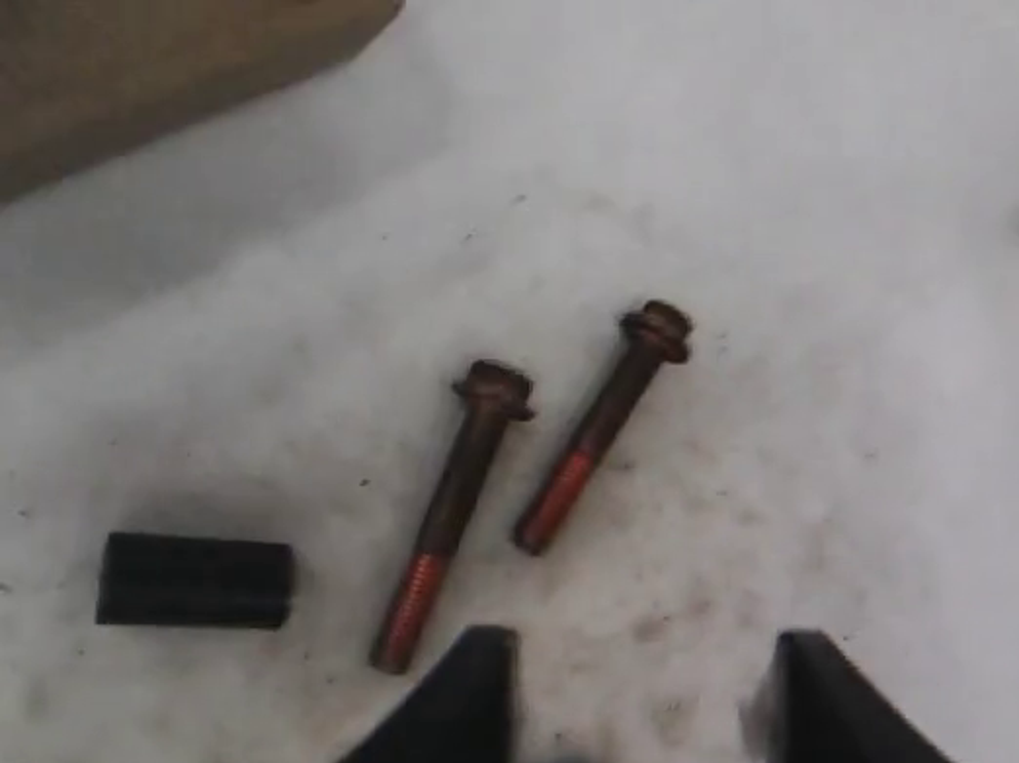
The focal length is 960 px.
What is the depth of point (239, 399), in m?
0.199
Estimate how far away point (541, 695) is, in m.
0.228
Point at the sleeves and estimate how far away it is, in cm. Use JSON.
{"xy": [196, 582], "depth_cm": 17.9}
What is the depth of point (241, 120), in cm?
20.5
